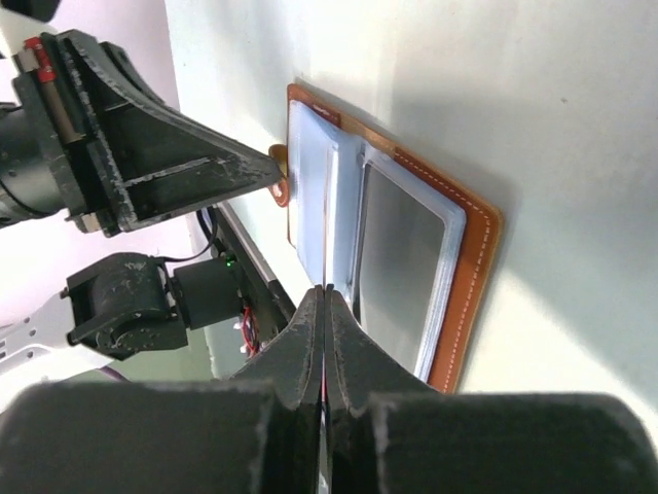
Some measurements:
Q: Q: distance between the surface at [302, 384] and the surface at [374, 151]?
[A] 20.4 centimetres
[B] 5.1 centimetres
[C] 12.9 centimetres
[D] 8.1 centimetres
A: C
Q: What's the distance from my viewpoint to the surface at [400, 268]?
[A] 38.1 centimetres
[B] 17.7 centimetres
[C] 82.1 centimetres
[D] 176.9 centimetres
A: B
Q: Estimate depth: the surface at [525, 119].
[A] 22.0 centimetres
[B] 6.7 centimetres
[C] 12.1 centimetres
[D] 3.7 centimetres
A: C
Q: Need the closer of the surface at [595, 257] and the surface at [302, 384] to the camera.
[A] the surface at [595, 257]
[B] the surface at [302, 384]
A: B
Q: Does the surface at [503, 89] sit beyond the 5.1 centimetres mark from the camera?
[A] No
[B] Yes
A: B
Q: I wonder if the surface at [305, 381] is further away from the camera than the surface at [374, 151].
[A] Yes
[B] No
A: B
